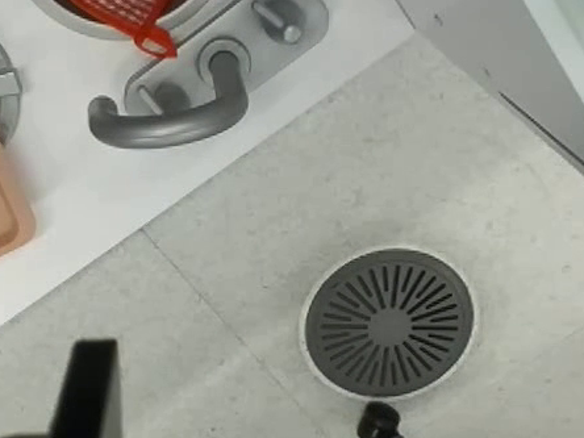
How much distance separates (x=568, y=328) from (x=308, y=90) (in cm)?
75.9

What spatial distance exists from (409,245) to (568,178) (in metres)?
0.218

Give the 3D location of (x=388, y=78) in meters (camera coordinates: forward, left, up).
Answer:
(1.204, -0.116, 0.171)

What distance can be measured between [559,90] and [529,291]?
100.7 centimetres

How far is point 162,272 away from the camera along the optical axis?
1258 millimetres

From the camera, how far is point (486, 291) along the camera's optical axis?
131.2 cm

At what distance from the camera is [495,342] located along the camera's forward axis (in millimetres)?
1338

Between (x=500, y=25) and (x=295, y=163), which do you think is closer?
(x=500, y=25)

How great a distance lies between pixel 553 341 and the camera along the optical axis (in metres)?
1.345

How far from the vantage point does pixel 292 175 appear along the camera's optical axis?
122.9cm

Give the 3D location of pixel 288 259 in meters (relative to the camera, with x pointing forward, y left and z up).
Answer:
(1.269, 0.006, -0.054)

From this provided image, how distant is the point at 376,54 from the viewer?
28.28 inches

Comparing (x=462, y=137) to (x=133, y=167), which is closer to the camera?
(x=133, y=167)

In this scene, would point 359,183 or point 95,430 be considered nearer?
point 95,430

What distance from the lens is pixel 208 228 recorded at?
1.240m

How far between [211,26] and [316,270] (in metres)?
0.632

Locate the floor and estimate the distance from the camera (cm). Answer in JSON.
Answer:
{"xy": [215, 416], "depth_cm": 135.0}

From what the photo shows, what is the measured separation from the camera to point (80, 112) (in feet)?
2.297
